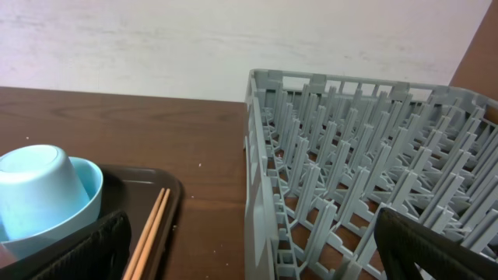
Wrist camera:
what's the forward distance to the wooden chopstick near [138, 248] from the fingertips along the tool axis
11.1 cm
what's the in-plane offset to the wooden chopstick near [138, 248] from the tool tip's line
10.9 cm left and 13.3 cm down
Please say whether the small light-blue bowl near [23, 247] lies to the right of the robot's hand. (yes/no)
no
